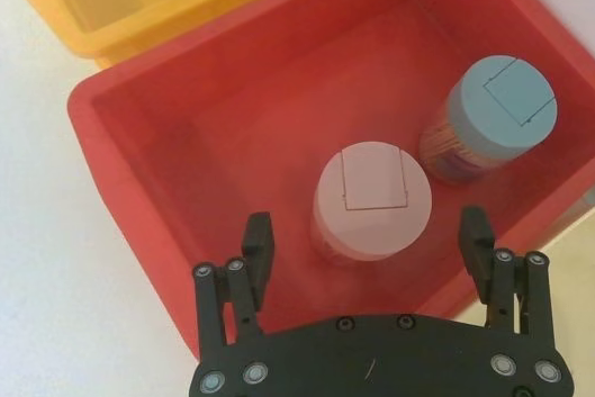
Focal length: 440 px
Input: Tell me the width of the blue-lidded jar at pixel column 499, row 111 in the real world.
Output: Roughly 4.5 centimeters.
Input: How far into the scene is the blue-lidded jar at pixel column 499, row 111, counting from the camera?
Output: Roughly 21.0 centimeters.
